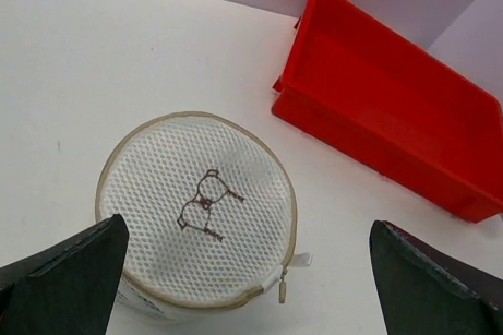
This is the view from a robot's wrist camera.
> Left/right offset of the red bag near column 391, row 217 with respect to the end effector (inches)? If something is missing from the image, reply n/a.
n/a
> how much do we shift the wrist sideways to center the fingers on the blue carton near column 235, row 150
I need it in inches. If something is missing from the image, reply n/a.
n/a
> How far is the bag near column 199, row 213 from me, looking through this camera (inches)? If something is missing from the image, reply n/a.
13.1 in.
